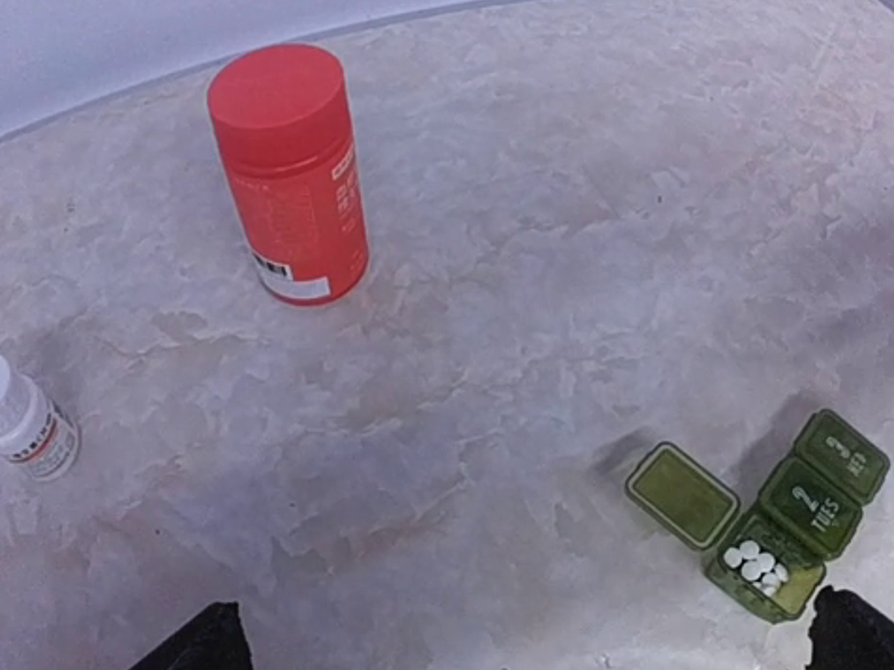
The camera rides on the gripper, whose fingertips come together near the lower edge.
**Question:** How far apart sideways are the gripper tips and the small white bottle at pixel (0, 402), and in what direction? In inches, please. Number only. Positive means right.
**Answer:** -7.5

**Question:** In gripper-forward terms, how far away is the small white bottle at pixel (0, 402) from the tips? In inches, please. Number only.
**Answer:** 3.6

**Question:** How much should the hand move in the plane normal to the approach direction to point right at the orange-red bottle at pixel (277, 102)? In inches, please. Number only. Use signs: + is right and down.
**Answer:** [-3.4, -2.4]

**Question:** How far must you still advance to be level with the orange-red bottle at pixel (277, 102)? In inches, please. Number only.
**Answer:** 6.3

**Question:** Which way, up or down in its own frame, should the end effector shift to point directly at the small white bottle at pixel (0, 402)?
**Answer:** down

